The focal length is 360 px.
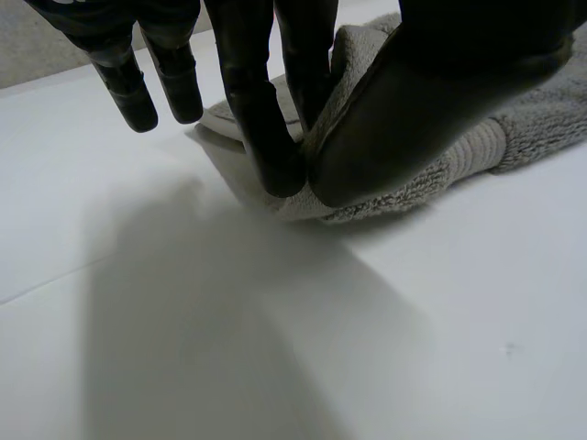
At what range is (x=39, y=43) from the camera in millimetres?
527

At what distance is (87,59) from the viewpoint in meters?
0.559

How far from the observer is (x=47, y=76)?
0.544 meters

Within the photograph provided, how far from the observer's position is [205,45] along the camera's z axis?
550 millimetres

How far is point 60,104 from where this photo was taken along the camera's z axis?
42.5 centimetres
